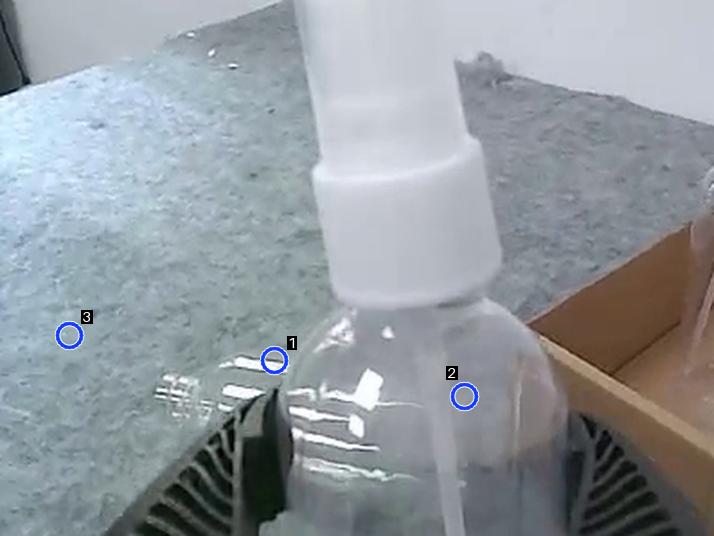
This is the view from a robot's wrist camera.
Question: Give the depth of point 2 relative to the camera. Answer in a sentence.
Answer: It's 11 cm away.

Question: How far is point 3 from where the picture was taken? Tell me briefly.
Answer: About 38 cm.

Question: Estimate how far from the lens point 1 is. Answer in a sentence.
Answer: The depth is 34 cm.

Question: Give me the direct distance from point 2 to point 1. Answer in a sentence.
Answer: It comes to 24 cm.

